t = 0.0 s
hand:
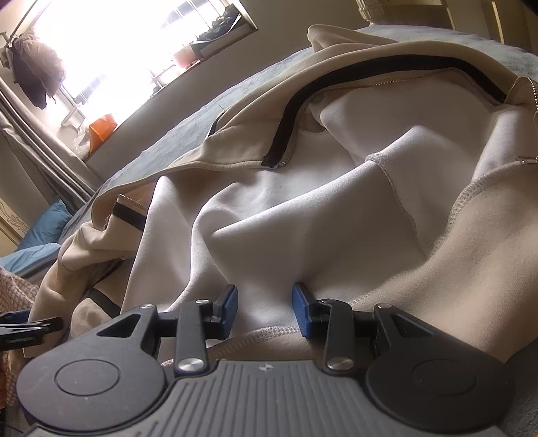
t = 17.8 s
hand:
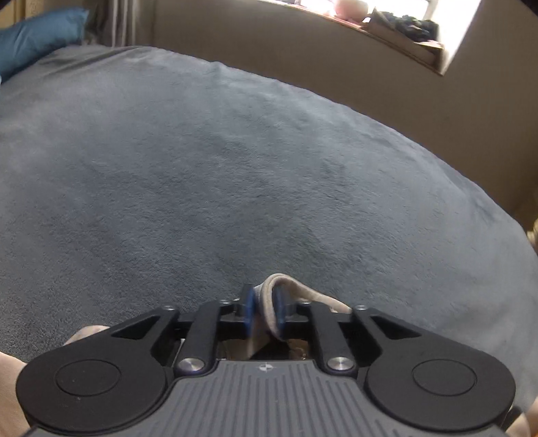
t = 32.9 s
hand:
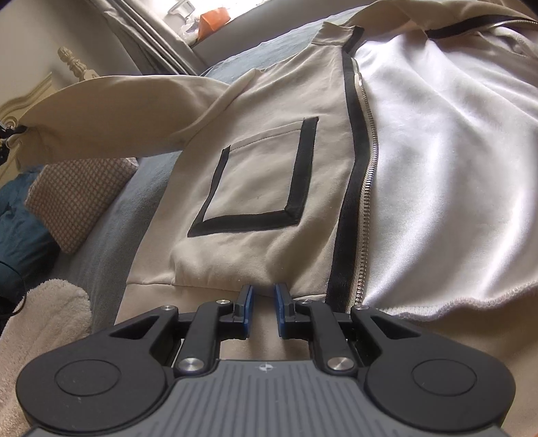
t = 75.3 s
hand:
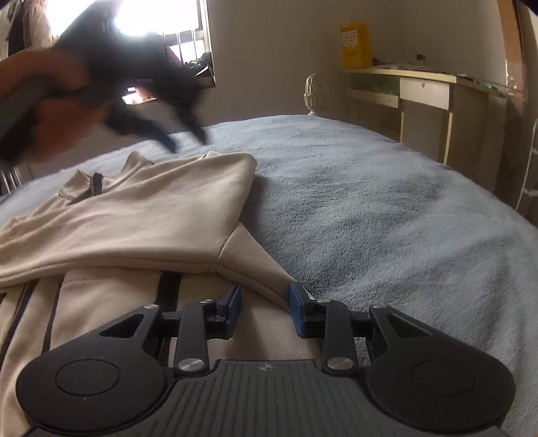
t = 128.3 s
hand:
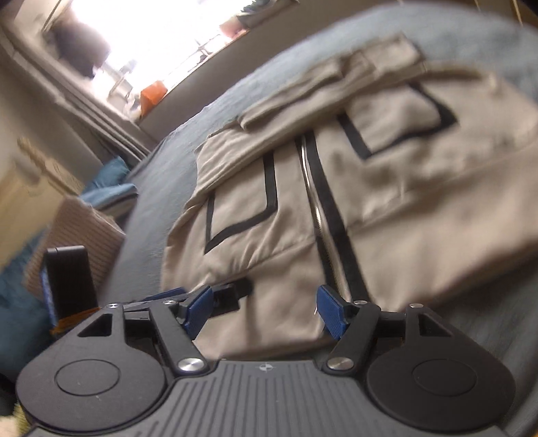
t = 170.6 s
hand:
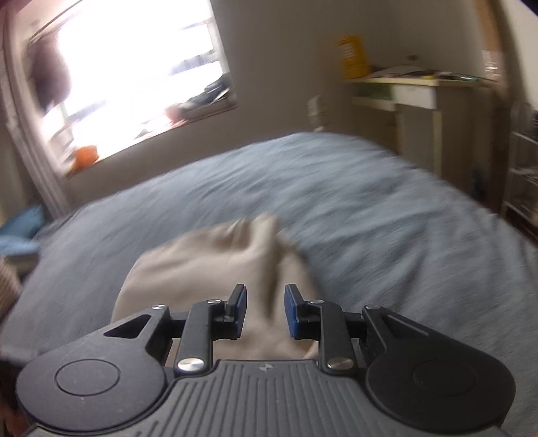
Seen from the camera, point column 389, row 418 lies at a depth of 1.4 in.
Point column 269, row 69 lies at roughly 53.4 in from the camera.
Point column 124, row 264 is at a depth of 15.7 in.
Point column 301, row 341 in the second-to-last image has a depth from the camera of 6.7 in.
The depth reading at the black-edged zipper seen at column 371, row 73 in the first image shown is 6.9 in.
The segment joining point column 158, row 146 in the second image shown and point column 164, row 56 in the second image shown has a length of 14.3 in.
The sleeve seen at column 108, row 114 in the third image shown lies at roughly 11.3 in from the camera.
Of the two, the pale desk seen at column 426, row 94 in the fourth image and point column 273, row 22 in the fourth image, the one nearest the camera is the pale desk seen at column 426, row 94 in the fourth image.
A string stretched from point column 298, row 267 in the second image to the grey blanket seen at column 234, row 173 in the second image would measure 4.4 in.
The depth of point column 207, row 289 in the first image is 5.1 in.
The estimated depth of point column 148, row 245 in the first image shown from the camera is 6.5 in.
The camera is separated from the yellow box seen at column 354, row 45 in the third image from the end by 41.1 in.
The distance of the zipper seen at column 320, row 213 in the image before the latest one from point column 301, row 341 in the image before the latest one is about 4.4 in.
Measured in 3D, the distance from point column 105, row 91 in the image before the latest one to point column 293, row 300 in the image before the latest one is 93.7 in.
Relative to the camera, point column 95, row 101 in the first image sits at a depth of 65.4 in.
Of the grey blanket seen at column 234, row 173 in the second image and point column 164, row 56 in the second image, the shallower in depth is the grey blanket seen at column 234, row 173 in the second image.
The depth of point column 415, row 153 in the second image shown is 15.4 in.
